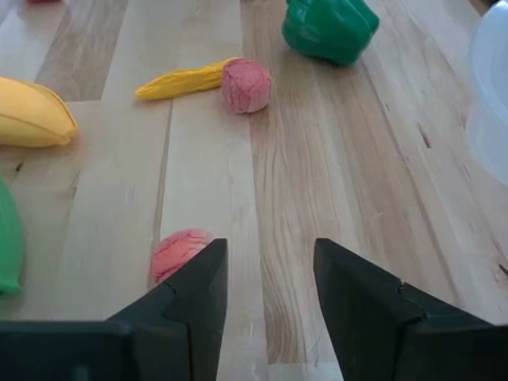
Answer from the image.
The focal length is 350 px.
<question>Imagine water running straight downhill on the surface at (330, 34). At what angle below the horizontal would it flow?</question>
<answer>78 degrees</answer>
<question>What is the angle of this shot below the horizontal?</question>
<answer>56 degrees</answer>
